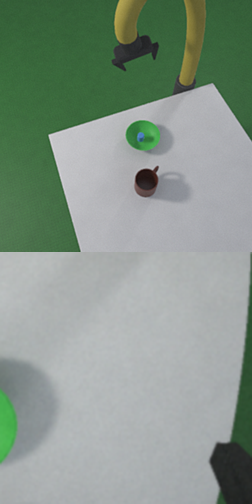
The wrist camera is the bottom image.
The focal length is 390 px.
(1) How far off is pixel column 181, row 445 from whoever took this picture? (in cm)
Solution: Maybe 57.7 centimetres.
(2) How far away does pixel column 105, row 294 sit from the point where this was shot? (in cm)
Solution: The depth is 39.5 centimetres.
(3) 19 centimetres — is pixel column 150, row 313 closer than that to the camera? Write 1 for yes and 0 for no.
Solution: 0
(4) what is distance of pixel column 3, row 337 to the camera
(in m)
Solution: I'd estimate 0.359 metres.
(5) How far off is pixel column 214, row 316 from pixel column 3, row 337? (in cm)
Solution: It comes to 27.0 centimetres.
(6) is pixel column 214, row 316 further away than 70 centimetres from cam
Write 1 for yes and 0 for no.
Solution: 0
